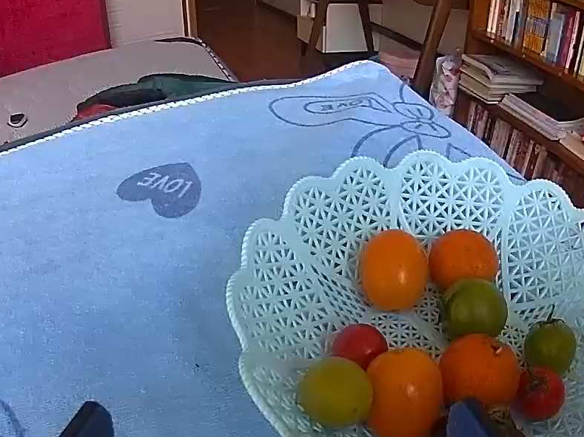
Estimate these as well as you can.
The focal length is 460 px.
How far should the jaws open to grab the green fruit seen at (336, 389) (centimeters)?
2.9 centimetres

Distance of the red tomato seen at (542, 389) relative to the green fruit seen at (336, 389) (centimeters)?
9.9 centimetres

Compute the depth of the red tomato seen at (542, 389) in camera coordinates. Give it in centimeters.
17.7 centimetres

